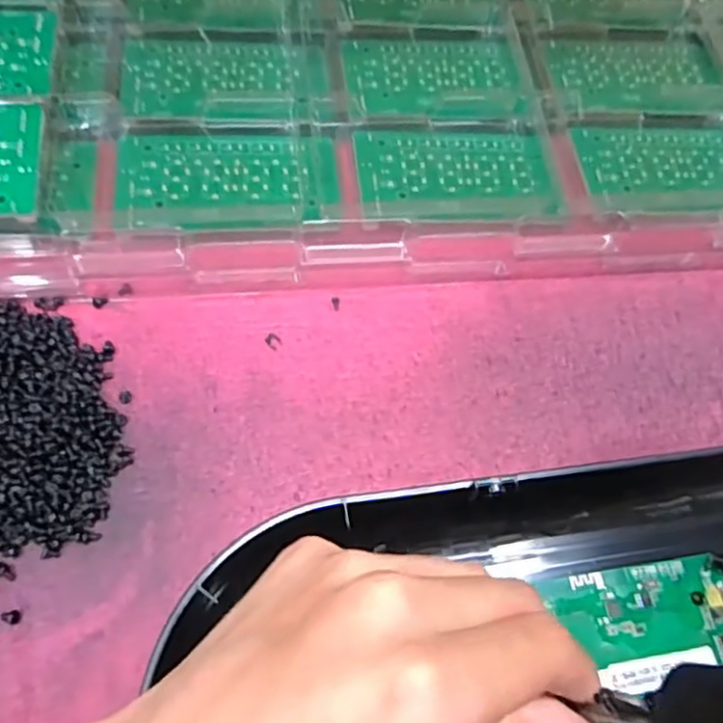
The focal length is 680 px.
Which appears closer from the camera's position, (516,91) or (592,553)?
(592,553)

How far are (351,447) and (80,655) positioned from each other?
12.9 centimetres

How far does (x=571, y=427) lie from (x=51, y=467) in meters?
0.219

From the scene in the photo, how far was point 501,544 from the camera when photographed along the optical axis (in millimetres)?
278

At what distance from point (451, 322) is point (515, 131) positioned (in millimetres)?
118

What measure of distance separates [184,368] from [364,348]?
0.265 feet

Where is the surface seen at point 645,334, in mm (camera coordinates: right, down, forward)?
(137, -13, 329)

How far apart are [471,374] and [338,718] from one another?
183mm

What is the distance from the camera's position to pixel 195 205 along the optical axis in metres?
0.325

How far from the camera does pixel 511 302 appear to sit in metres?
0.330

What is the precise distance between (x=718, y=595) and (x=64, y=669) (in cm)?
25.0

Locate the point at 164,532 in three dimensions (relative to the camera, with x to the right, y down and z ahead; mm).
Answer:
(-78, 68, 270)

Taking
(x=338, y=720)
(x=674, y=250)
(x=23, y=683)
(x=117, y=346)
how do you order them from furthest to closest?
1. (x=674, y=250)
2. (x=117, y=346)
3. (x=23, y=683)
4. (x=338, y=720)

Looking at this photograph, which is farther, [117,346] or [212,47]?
[212,47]

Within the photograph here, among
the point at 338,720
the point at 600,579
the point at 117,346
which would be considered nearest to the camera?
the point at 338,720

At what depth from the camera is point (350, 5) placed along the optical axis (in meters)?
0.396

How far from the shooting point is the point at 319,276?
1.062ft

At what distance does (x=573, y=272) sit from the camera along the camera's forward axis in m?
0.340

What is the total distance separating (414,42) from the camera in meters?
0.390

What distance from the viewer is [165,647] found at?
0.703 ft

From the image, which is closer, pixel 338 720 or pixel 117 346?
pixel 338 720

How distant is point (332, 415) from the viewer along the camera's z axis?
0.977ft

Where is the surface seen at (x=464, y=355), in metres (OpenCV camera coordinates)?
(0.048, -0.003, 0.315)
